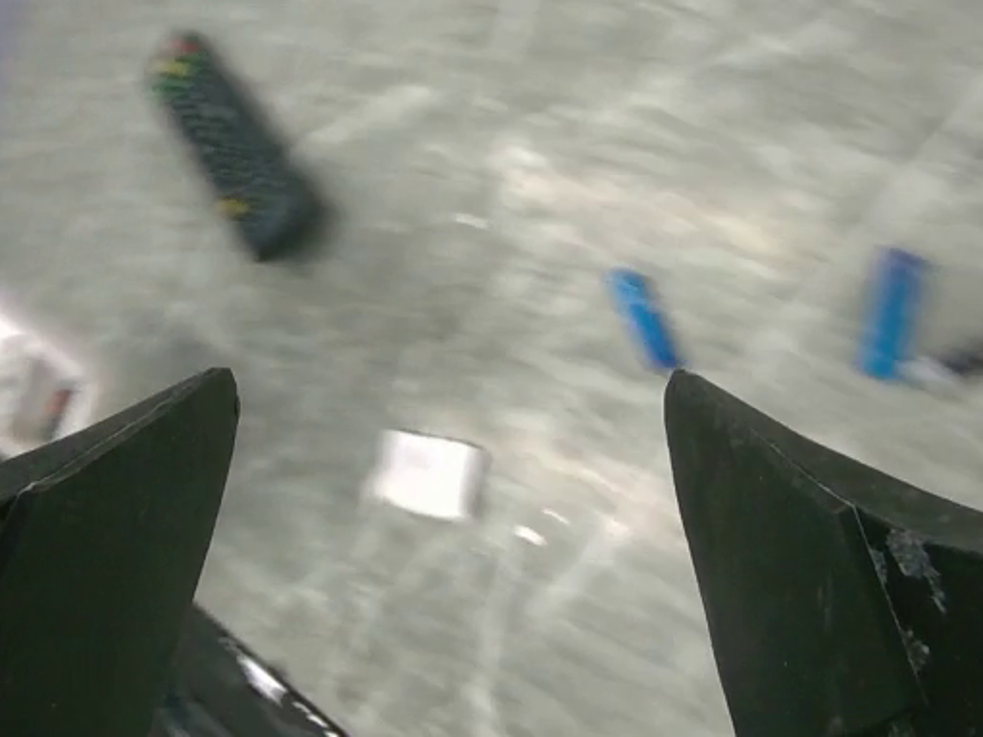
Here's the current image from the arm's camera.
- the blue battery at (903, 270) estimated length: 4 centimetres
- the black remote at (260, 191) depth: 40 centimetres
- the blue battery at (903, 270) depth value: 25 centimetres
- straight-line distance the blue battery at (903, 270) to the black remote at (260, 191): 30 centimetres
